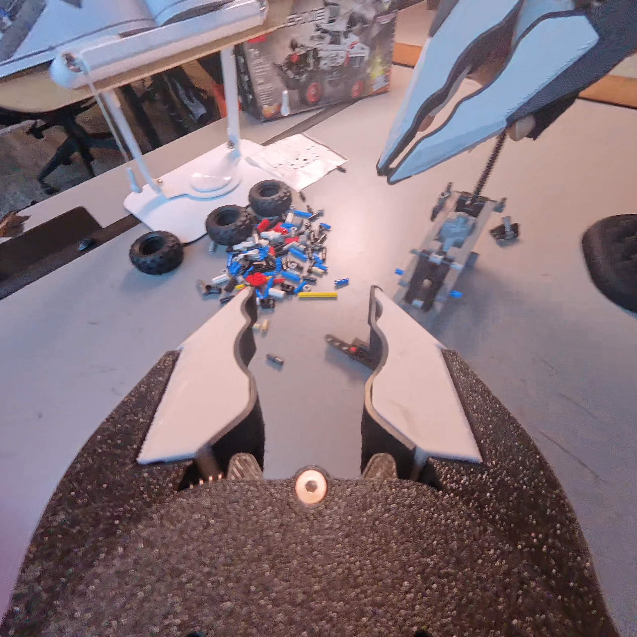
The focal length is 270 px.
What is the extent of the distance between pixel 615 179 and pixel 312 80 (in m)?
0.474

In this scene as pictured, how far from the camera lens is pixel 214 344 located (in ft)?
0.311

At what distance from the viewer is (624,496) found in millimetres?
167

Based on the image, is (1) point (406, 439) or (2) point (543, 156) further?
(2) point (543, 156)

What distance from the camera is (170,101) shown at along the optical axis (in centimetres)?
145.7

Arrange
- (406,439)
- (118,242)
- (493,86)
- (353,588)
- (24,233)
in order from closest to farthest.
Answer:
(353,588) < (406,439) < (493,86) < (118,242) < (24,233)

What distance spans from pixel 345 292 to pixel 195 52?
0.907ft

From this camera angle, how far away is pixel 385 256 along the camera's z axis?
29.5cm

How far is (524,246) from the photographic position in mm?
286

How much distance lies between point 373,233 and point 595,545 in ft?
0.984

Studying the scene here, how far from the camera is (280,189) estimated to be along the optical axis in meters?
0.340

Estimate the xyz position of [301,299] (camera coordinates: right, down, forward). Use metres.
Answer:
(-0.017, -0.019, 0.272)

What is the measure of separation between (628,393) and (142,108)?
7.316 feet

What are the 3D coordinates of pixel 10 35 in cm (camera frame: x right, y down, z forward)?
(-21.6, -19.9, 18.8)

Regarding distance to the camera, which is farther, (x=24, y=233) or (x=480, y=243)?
(x=24, y=233)

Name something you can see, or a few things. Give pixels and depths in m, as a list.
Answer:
- tabletop [103,344]: 0.259 m

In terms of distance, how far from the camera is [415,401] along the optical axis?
74 millimetres

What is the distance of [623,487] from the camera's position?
170 mm
